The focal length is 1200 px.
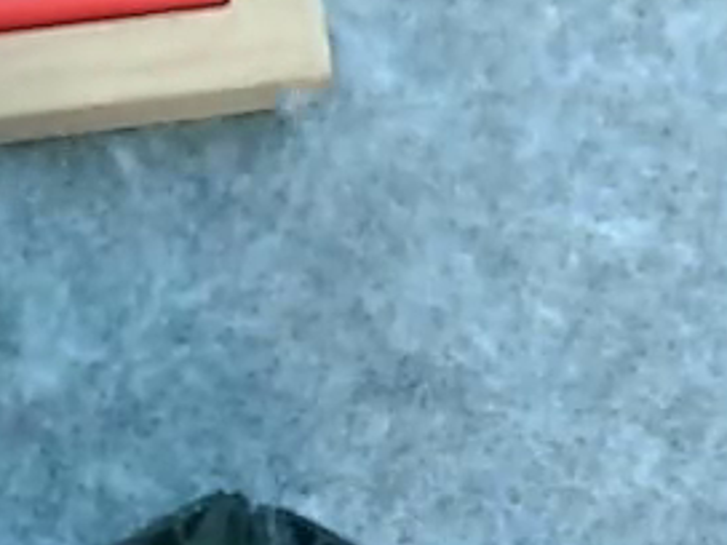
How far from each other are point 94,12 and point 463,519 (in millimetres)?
68

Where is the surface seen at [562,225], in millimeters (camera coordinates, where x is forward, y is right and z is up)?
(141, 23, 5)

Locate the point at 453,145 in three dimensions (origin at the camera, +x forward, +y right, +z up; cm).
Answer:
(14.0, 1.0, 1.5)

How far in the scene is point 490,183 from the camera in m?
0.140

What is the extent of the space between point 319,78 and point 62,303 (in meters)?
0.037

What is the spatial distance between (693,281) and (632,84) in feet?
0.080

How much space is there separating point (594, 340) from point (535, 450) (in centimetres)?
1.4

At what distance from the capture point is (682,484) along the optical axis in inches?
5.42

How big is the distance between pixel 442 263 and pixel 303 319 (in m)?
0.017

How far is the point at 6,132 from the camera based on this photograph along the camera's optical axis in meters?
0.128

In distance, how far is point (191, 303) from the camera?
13.3 centimetres

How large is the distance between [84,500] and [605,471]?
58mm

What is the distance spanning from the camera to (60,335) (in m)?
0.131

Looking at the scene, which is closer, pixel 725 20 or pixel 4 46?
pixel 4 46

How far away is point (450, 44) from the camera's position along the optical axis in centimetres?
14.2

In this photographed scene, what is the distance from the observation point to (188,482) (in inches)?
5.13

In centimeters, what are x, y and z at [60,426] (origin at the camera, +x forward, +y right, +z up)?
(12.9, -3.3, -1.7)

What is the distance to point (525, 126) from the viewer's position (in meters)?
0.142

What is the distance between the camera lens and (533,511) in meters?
0.135
